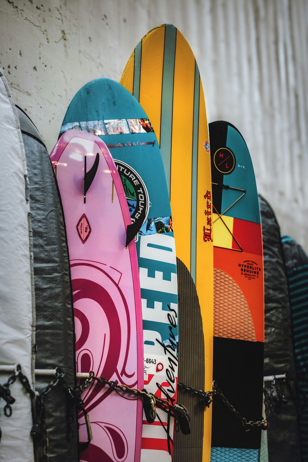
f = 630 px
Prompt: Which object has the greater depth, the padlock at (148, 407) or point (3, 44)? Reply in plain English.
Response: Of the padlock at (148, 407) and point (3, 44), the one with the larger depth is point (3, 44).

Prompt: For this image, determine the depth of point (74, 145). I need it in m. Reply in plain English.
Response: The scene depth at point (74, 145) is 2.35m.

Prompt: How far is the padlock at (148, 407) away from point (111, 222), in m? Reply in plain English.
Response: The estimated distance from point (111, 222) to the padlock at (148, 407) is 0.67m.

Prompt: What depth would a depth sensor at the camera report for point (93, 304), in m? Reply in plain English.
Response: The depth of point (93, 304) is 2.21m.

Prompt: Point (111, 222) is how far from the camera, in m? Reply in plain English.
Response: From where the picture was taken, point (111, 222) is about 2.31m away.

